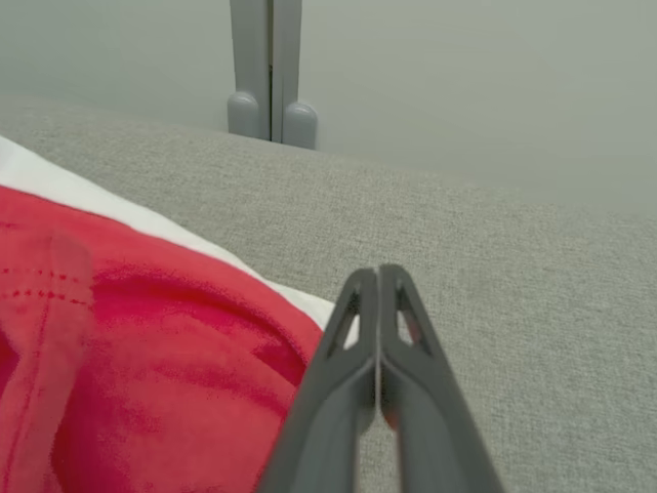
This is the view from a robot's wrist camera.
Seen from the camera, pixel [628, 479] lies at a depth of 17.9cm.
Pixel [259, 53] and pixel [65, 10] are 22.8cm apart.
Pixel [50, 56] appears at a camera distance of 63.2cm.
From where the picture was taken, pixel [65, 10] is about 58.6cm away.
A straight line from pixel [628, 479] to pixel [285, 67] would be 52.3cm long.
